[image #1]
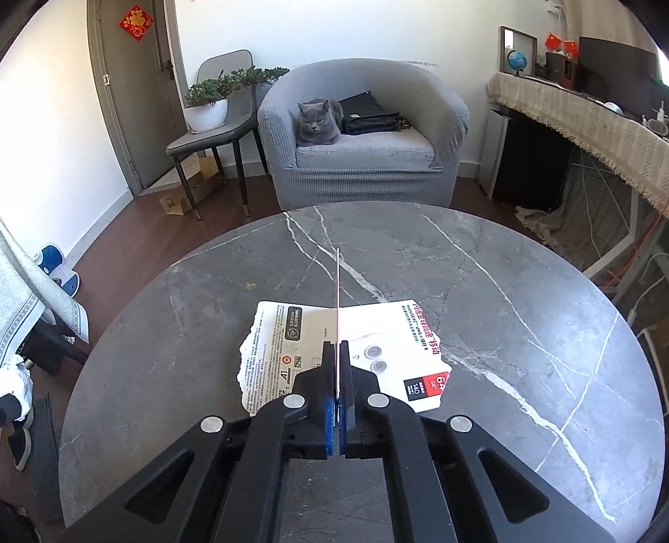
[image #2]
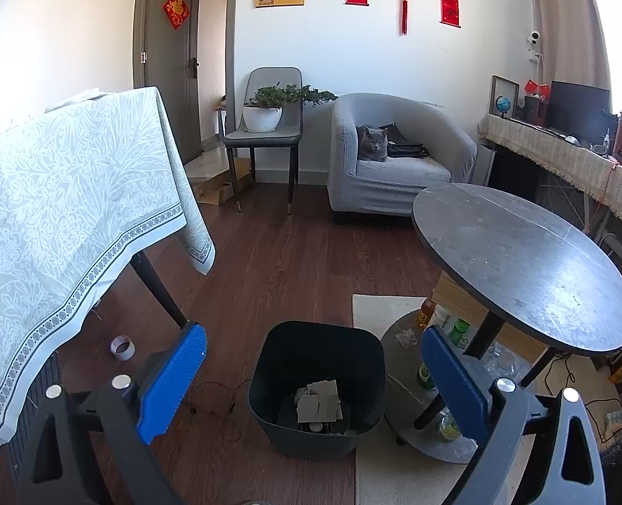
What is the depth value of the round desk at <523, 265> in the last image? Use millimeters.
290 millimetres
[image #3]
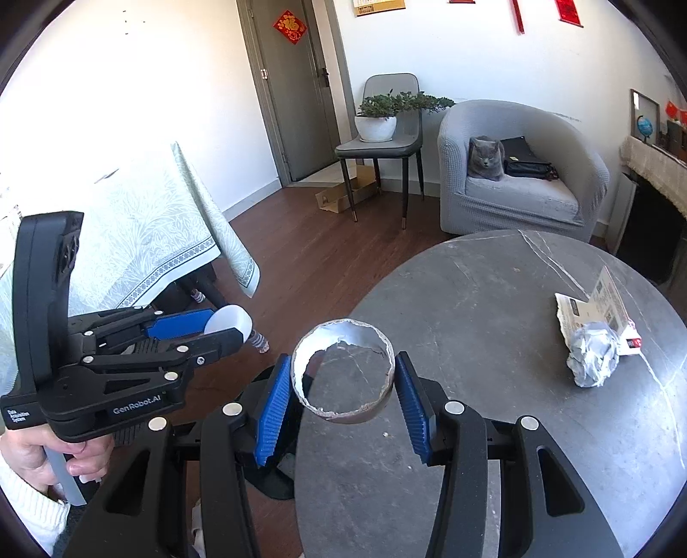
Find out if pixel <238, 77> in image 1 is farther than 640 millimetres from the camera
yes
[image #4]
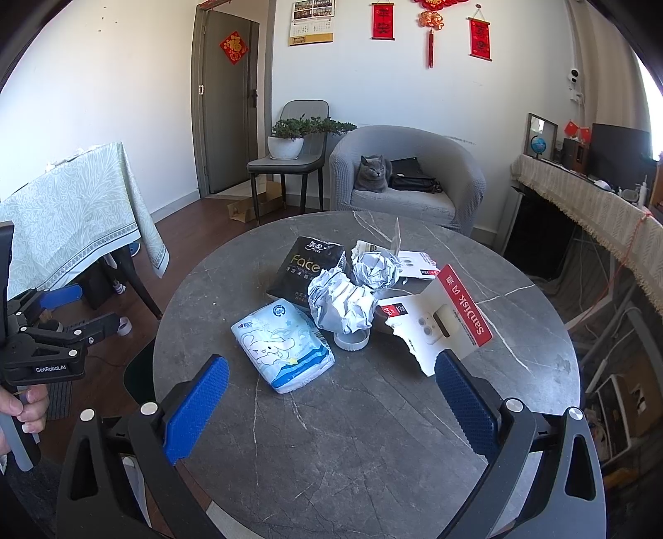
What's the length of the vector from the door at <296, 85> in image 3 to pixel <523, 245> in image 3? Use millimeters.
2502 millimetres
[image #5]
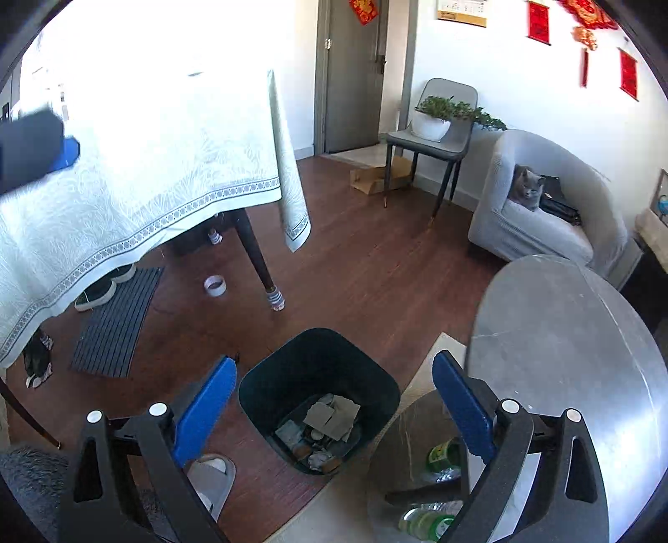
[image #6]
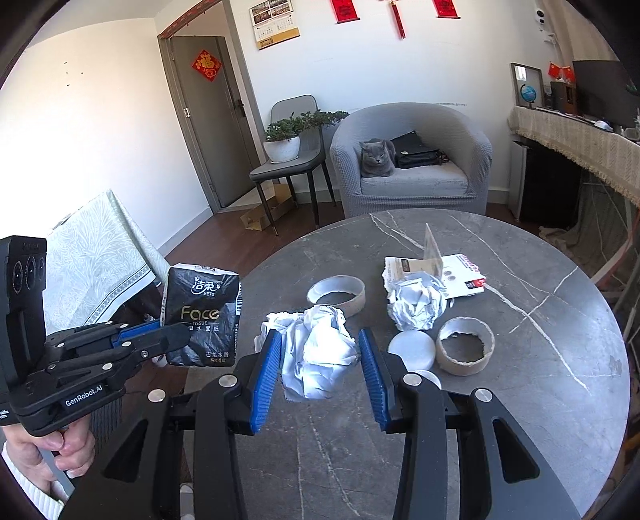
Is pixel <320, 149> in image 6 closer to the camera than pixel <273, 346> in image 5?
no
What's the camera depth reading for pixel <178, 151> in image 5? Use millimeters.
329 millimetres
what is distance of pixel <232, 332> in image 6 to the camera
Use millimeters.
158 millimetres
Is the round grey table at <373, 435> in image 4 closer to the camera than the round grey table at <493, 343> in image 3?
yes
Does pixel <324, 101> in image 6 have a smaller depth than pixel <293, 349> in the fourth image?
no
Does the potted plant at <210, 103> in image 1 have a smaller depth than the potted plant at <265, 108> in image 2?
yes
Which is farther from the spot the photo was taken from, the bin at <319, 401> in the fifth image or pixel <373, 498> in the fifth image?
the bin at <319, 401> in the fifth image
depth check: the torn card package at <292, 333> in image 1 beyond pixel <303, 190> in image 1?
no
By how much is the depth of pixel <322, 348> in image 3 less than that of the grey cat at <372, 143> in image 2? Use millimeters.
973 millimetres
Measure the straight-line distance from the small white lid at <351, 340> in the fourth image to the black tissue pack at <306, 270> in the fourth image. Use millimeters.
79 millimetres
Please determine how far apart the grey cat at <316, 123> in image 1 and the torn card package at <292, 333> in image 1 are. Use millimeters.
791 millimetres
